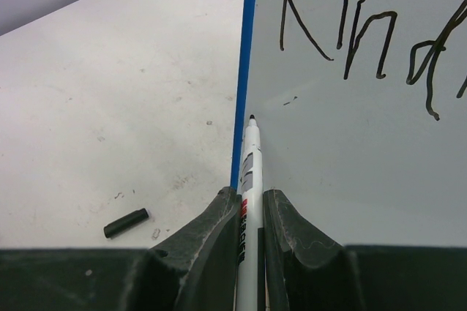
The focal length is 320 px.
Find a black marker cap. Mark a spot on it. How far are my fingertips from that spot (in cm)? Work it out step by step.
Where the fingertips would meet: at (251, 195), depth ~ 14.9 cm
Black marker cap: at (134, 218), depth ~ 30.6 cm
Forward = object depth - fingertip depth = 30.6 - 14.9 = 15.7 cm
Right of the fingertips ~ -11.6 cm
Down from the fingertips ~ 4.2 cm
Total distance = sqrt(forward**2 + right**2 + down**2) = sqrt(15.7**2 + (-11.6)**2 + 4.2**2) = 20.0 cm
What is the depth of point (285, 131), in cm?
19.5
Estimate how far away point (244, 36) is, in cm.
16.8
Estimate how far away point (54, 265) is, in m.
0.031
